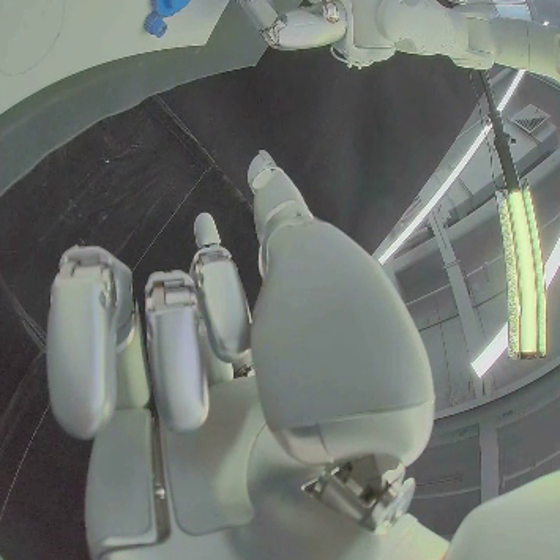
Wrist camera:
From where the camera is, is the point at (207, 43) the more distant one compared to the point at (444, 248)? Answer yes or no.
No.
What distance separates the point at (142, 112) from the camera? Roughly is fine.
64 cm, roughly.
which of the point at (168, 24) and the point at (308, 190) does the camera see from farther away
The point at (308, 190) lies farther out.
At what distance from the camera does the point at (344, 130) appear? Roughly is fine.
Depth: 82 cm.
